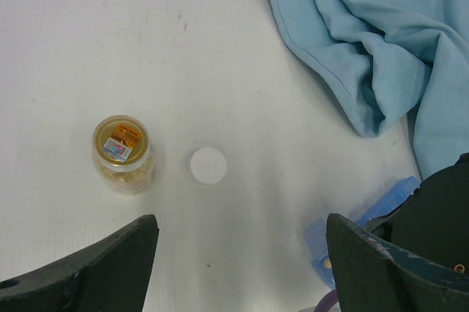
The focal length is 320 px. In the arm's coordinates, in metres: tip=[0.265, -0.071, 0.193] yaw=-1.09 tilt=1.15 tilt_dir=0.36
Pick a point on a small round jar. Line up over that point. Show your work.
Small round jar: pixel (124, 158)
Going straight down, the gripper lands at: (194, 242)
Error right in the picture ≈ -0.063 m
Error up in the picture ≈ 0.053 m
Picture right, in the arm's axes = (cos(yaw), sin(yaw)) = (cos(-1.09), sin(-1.09)) = (0.462, -0.887)
Picture up, in the arm's axes = (-sin(yaw), cos(yaw)) = (0.887, 0.462)
Move = error right × picture right + error up × picture up = -0.063 × (0.462, -0.887) + 0.053 × (0.887, 0.462) = (0.018, 0.080) m
New position = tip + move = (0.265, -0.071) + (0.018, 0.080) = (0.283, 0.009) m
Distance to move = √(0.018² + 0.080²) = 0.082 m
Lined up before moving (within 0.02 m)? 0.082 ≥ 0.02, so no
